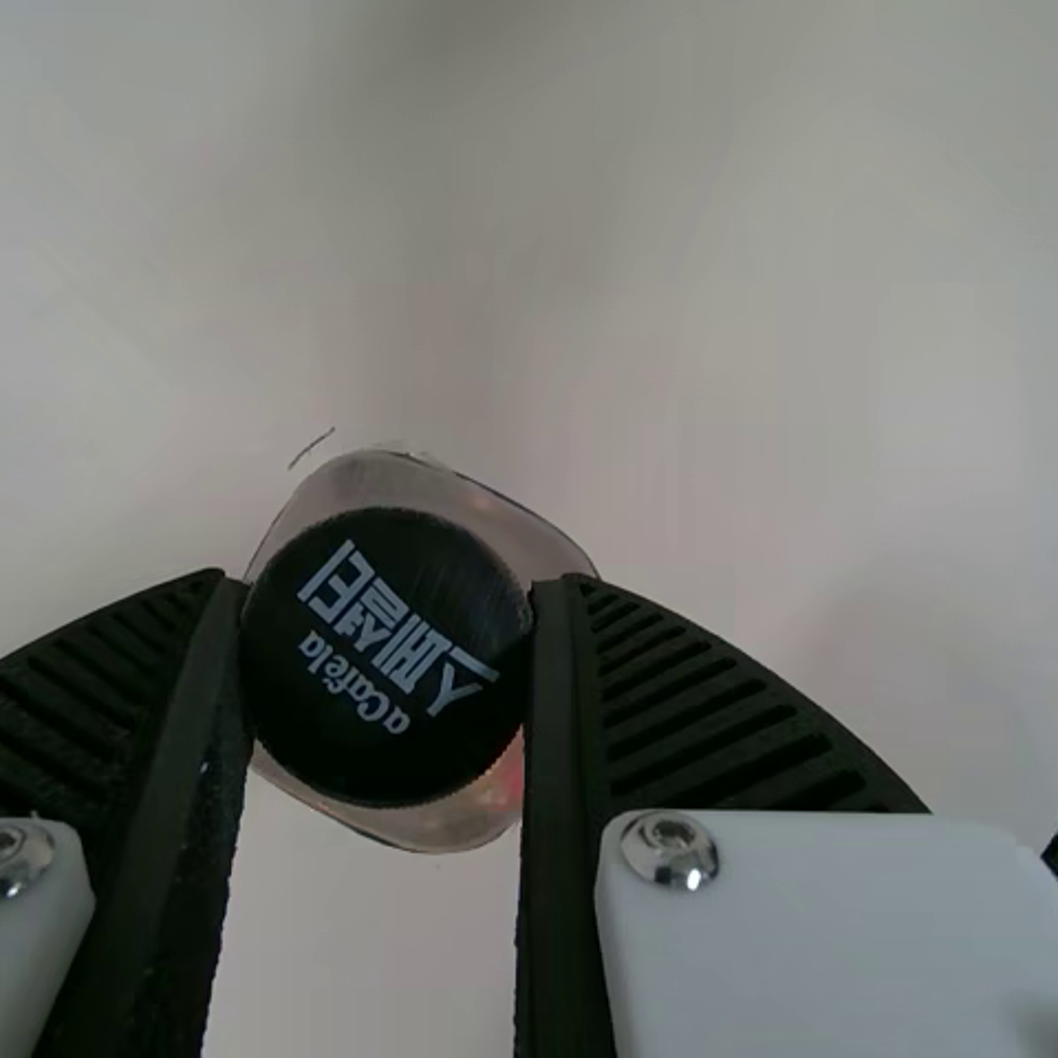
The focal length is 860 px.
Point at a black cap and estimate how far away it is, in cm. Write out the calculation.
Position in the image: (386, 622)
Endpoints: (373, 805), (395, 511)
Size in pixels = sqrt((395 - 373)**2 + (805 - 511)**2) = 295 px
Physical size ~ 3.9 cm
Depth = focal length * physical size / size in pixels = 860 * 3.9 / 295 = 11.4 cm
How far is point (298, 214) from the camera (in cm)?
33.9
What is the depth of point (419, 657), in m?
0.112
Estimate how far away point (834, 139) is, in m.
0.329
